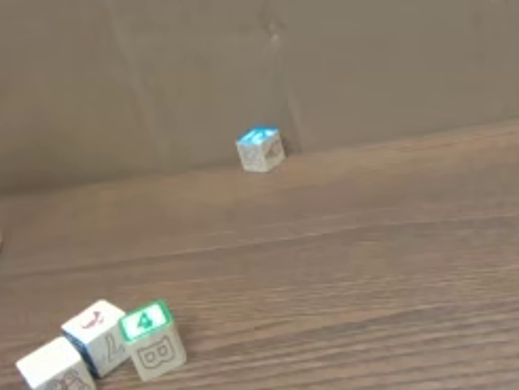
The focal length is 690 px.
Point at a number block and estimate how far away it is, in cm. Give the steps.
Position in the image: (149, 333)
Edge pixels: (140, 308), (168, 372)
Apparent span = √((168 − 140)² + (372 − 308)²) = 70 px
Actual span ≈ 4.1 cm
Depth = focal length × actual span ÷ apparent span = 690 × 4.1 ÷ 70 = 40.4 cm
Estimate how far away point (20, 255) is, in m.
0.597
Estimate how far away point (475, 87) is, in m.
0.598
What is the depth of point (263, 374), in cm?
38.4
